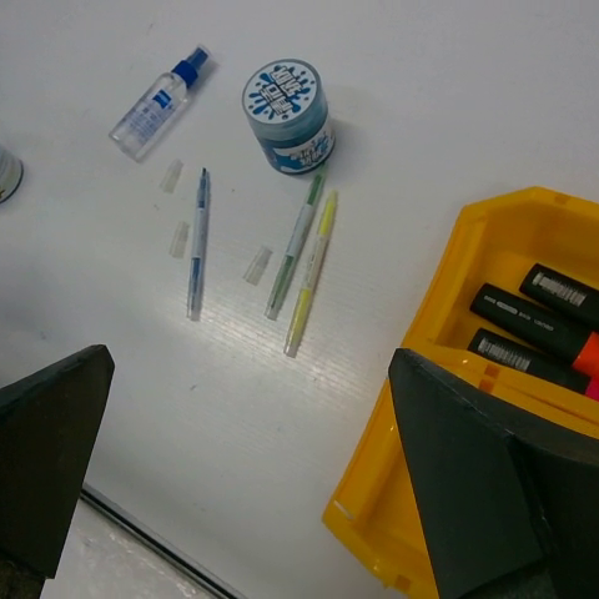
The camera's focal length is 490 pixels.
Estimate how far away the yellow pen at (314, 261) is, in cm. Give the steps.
Physical size ≈ 14.4 cm
Edges: (289, 356), (334, 191)
Size in the image = √((334 - 289)² + (356 - 191)²) = 171 px
Depth = focal length × physical size / size in the image = 490 × 14.4 / 171 = 41.3 cm
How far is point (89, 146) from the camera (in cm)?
51.3
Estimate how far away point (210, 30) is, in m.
0.518
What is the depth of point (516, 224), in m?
0.322
